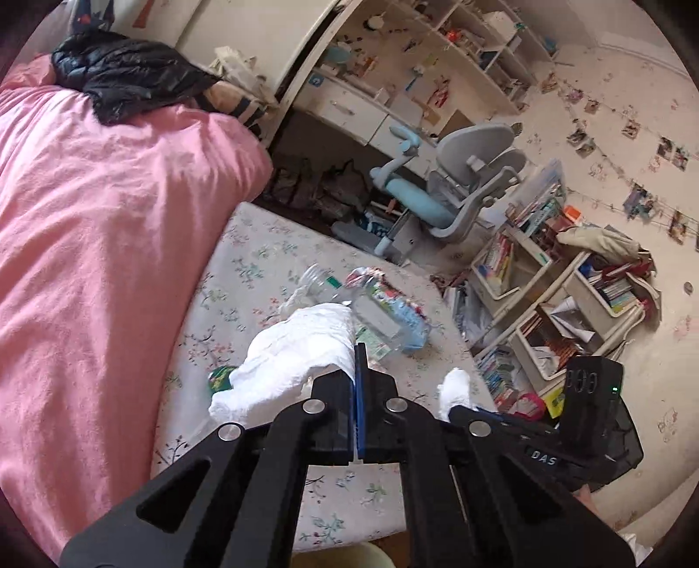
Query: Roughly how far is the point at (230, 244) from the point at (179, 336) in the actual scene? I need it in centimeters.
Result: approx 17.2 centimeters
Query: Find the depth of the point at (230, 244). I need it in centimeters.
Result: The camera is 35.2 centimeters from the point at (230, 244).
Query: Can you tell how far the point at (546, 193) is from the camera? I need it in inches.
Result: 34.8 inches or so.
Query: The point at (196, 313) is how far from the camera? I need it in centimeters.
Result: Estimated at 24.5 centimeters.
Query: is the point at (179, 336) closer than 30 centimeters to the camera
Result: Yes
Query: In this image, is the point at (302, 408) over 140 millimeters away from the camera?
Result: No
